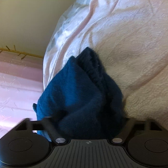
Hey, which is nearer the camera, the pink curtain located at 8,90 or the bedspread located at 147,58?

bedspread

Estimate how far from the lens the surface at 33,98 is. Measure in inches. Leave out the unit.

35.8

Quick one: depth of the surface at 119,41 in inches? Leave out the unit.

6.2

